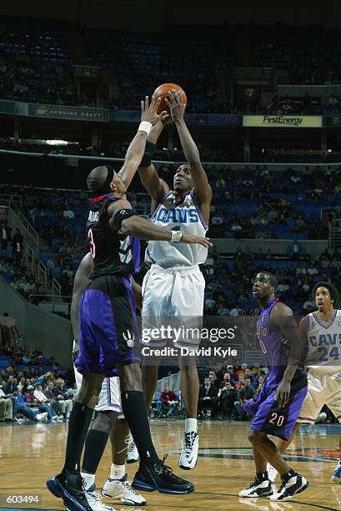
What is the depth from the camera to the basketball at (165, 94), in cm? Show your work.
Edge pixels: (155, 98), (182, 88)
True size across the view ≈ 25.0 cm
Apparent size = √((182 − 155)² + (98 − 88)²) = 29 px
Focal length ≈ 730 px
Depth = focal length × true size ÷ apparent size = 730 × 25.0 ÷ 29 = 629.3 cm
